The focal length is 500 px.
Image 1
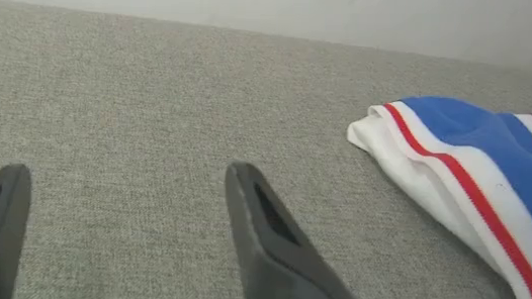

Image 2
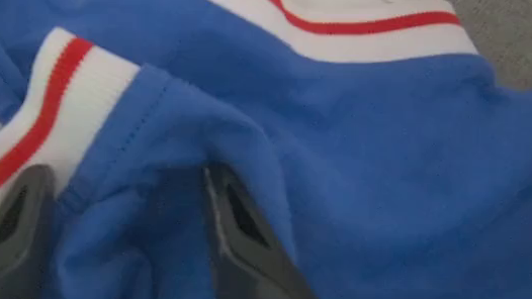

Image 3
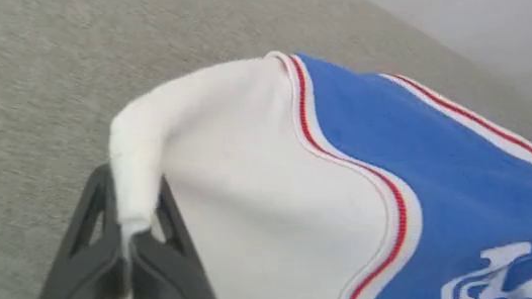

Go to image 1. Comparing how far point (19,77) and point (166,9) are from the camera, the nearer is point (19,77).
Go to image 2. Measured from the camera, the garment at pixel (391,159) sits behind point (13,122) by 4.7 centimetres.
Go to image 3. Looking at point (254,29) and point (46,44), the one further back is point (254,29).
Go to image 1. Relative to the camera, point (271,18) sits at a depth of 53.1 centimetres.
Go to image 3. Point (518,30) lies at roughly 59.5 centimetres from the camera.
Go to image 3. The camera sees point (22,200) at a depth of 15.2 centimetres.
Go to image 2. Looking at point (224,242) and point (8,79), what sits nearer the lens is point (224,242).
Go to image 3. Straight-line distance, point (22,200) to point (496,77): 61.8 centimetres.
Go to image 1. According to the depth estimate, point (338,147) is 26.3 centimetres from the camera.
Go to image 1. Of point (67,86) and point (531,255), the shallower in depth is point (531,255).
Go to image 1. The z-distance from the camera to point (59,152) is 20.0 centimetres.
